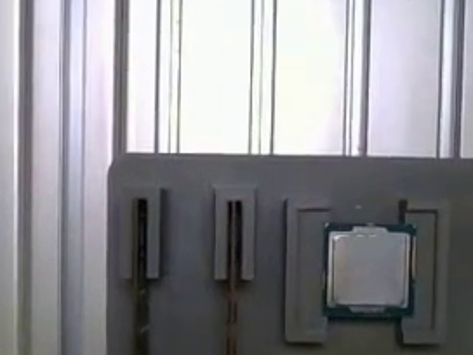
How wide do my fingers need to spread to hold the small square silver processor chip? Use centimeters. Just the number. 3.4
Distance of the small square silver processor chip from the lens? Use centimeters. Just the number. 26.9
